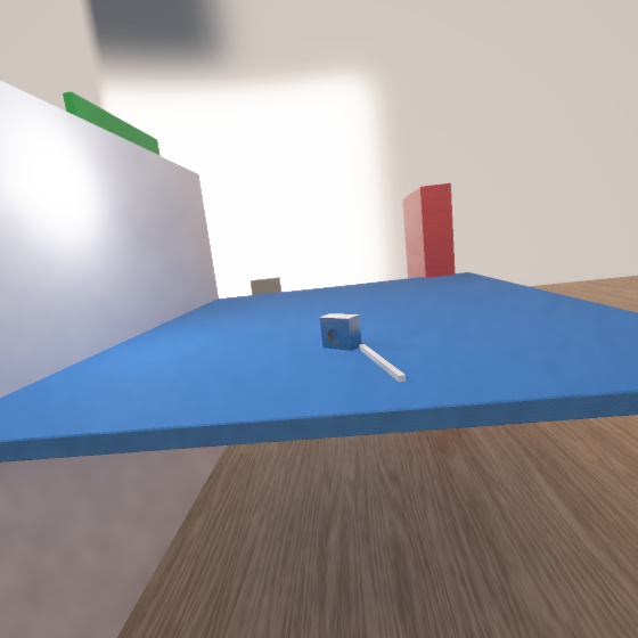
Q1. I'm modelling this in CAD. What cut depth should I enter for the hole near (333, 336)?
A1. About 0.7 cm

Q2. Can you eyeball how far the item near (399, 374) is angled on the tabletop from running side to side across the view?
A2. About 79°

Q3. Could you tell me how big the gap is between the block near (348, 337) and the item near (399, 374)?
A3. About 1.0 cm

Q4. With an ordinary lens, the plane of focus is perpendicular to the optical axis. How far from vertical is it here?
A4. About 11°

